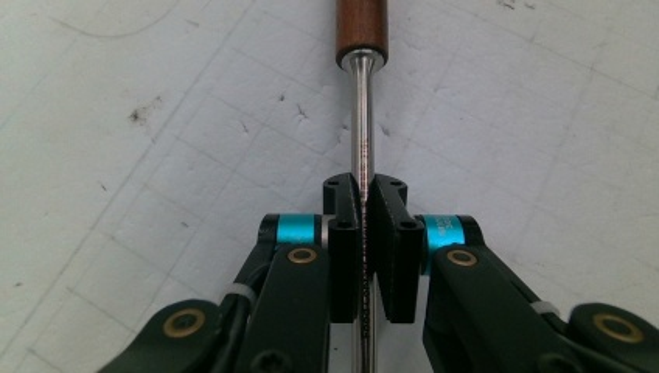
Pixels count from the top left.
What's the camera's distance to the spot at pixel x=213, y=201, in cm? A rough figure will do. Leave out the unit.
11

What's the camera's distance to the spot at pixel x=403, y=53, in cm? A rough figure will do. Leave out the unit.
13

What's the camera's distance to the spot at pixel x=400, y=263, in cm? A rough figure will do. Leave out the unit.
8

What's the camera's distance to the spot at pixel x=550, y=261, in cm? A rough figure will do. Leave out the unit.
11

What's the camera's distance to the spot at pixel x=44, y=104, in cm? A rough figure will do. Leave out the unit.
12

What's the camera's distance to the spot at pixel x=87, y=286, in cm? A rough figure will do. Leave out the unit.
11

